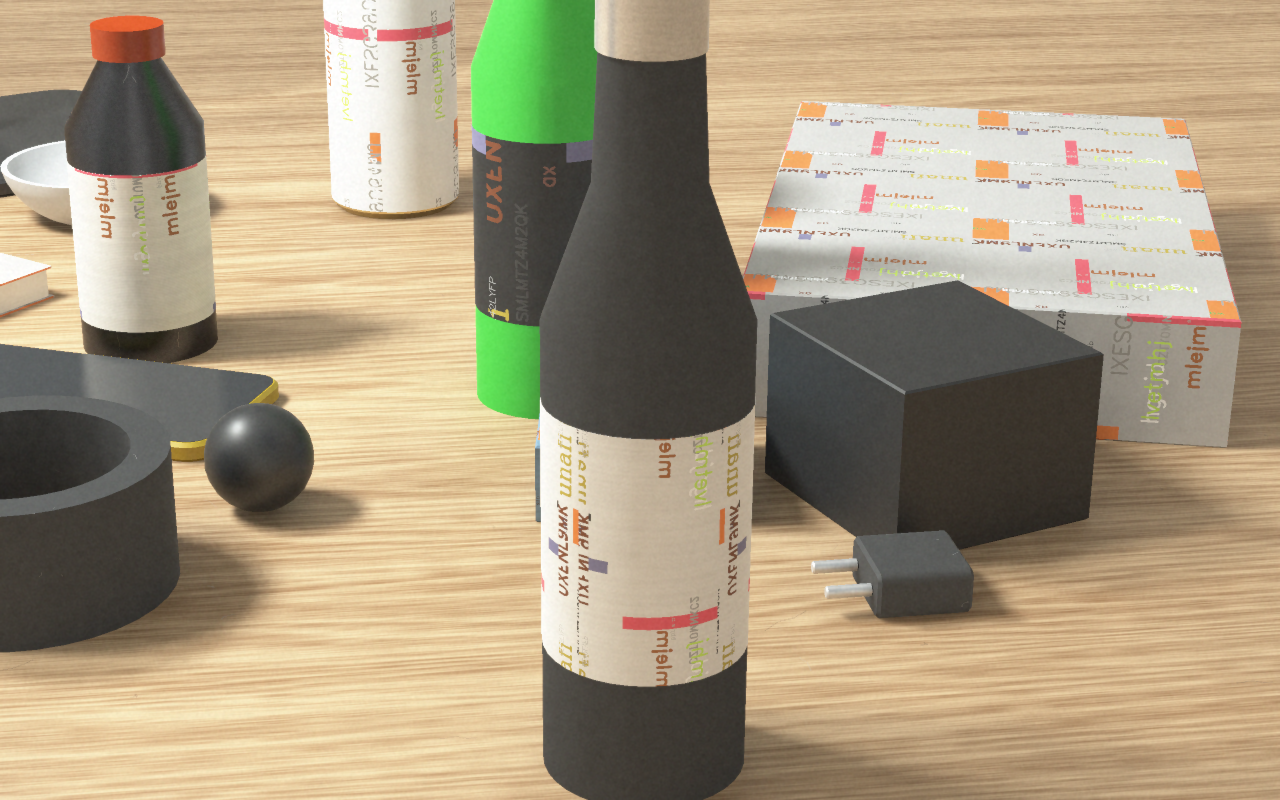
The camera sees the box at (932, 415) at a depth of 78.2 centimeters.
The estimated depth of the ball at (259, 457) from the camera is 81.1 centimeters.
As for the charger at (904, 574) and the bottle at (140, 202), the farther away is the bottle.
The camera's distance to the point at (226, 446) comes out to 81.4 centimeters.
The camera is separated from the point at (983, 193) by 102.9 centimeters.
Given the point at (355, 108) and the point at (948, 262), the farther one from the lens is the point at (355, 108).
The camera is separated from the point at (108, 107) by 93.6 centimeters.
